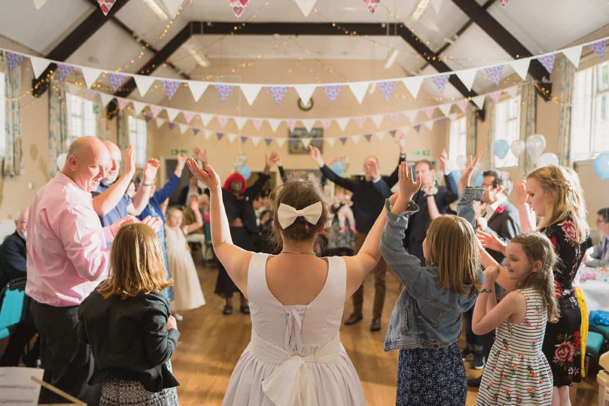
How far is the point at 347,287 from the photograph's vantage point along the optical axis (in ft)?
4.62

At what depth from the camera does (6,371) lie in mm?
851

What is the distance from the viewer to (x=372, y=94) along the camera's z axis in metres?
12.1

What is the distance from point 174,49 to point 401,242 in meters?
9.47

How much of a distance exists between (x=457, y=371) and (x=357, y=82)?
341 cm

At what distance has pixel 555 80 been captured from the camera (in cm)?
757

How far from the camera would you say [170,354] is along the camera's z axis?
1733 millimetres

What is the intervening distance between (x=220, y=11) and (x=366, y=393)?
8.15 metres

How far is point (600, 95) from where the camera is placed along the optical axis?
641cm

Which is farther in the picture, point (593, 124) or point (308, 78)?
point (308, 78)

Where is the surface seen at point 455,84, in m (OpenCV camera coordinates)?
(3.25, -2.55, 9.98)

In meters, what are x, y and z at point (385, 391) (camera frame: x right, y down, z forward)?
(0.54, 1.24, 3.05)

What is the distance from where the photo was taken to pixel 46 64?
447 cm

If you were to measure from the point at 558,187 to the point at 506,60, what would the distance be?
7020 mm

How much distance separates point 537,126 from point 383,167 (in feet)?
15.6

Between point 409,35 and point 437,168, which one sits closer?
point 409,35

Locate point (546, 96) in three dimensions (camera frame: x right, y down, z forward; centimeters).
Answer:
(403, -178, 773)

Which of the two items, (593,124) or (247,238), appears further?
(593,124)

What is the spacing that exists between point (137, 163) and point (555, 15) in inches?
384

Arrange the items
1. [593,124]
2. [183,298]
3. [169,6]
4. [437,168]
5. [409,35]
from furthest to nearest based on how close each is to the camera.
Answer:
[437,168], [409,35], [593,124], [183,298], [169,6]

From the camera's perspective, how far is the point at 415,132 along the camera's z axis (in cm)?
1248

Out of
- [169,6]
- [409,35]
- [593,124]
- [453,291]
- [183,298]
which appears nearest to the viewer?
[453,291]

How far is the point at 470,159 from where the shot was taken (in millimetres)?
2096
